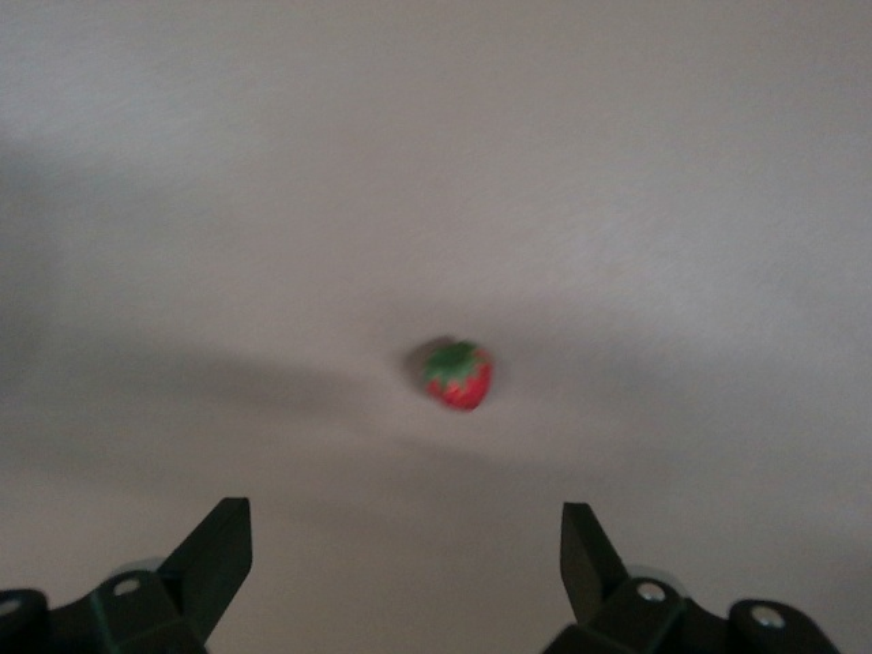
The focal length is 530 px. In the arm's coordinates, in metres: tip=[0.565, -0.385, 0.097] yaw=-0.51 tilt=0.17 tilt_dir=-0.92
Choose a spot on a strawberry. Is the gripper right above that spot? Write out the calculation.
Strawberry: pixel (458, 367)
Going straight down, the gripper lands at: (388, 430)
Error right in the picture ≈ 0.031 m
Error up in the picture ≈ 0.035 m
Picture right, in the arm's axes = (cos(yaw), sin(yaw)) = (cos(-0.51), sin(-0.51)) = (0.873, -0.488)
Picture up, in the arm's axes = (-sin(yaw), cos(yaw)) = (0.488, 0.873)
Move = error right × picture right + error up × picture up = 0.031 × (0.873, -0.488) + 0.035 × (0.488, 0.873) = (0.044, 0.015) m
New position = tip + move = (0.565, -0.385) + (0.044, 0.015) = (0.609, -0.370) m
Length of the move = √(0.044² + 0.015²) = 0.046 m
Lined up (within 0.02 m)? 0.046 ≥ 0.02, so no
